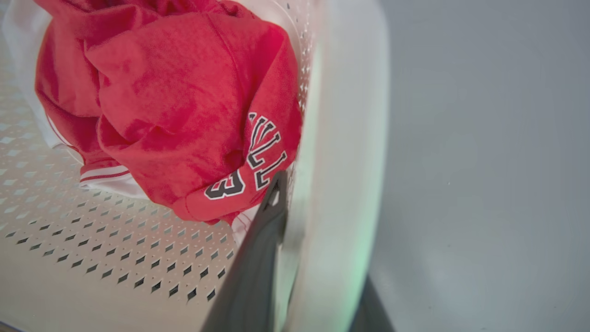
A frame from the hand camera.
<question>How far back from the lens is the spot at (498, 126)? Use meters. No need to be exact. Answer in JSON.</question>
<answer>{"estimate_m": 0.26}</answer>
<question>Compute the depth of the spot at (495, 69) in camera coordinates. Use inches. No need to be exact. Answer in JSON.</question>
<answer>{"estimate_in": 9}</answer>
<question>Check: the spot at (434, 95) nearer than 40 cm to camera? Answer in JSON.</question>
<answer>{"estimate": true}</answer>
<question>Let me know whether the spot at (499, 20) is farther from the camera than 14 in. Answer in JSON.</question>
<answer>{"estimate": false}</answer>
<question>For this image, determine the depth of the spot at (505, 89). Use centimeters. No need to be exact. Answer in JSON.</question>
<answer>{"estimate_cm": 24}</answer>
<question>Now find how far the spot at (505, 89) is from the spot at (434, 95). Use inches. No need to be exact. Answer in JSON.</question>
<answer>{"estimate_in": 3}</answer>
